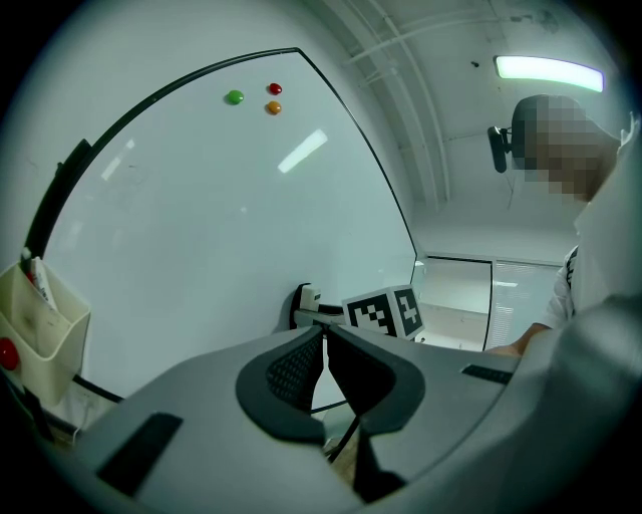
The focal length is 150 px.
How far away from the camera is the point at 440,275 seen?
108.47 inches

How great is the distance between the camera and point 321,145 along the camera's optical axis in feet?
1.053

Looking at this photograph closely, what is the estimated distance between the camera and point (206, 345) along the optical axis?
0.589 ft

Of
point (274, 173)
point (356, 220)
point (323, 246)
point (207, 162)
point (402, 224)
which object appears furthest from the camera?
point (402, 224)

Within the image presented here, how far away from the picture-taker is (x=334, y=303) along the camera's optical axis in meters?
0.381

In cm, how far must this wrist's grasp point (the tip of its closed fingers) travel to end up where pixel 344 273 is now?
29.8

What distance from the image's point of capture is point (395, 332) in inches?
5.55

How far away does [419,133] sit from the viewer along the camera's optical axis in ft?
4.107

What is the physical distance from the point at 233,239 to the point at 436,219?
284.6 cm

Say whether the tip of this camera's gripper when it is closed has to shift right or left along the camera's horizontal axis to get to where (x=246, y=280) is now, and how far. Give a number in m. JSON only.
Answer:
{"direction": "left", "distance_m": 0.134}

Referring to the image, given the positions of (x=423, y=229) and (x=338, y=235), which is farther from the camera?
(x=423, y=229)

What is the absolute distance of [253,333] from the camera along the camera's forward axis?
0.236 m

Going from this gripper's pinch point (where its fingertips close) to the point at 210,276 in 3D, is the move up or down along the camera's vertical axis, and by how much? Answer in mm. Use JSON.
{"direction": "up", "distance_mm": 22}

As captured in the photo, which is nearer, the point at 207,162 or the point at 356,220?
the point at 207,162

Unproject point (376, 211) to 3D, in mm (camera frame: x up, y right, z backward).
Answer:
(157, 188, -516)

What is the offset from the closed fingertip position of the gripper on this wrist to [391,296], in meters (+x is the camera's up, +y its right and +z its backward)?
(0.008, 0.065, -0.043)

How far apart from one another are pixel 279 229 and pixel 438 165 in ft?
8.825

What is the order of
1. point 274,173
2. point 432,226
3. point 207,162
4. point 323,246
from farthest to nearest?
point 432,226 → point 323,246 → point 274,173 → point 207,162

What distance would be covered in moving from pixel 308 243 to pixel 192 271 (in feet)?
0.697

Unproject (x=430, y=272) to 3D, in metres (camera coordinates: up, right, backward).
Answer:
(-0.385, 2.335, -2.914)

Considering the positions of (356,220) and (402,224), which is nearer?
(356,220)

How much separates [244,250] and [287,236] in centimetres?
8.4

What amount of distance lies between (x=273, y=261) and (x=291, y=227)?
7.3 centimetres

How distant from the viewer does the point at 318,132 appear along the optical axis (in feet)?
1.020

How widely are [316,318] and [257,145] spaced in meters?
0.310

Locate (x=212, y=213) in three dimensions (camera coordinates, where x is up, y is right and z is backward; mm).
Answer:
(60, -161, -186)

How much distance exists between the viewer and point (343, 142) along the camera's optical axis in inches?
14.86
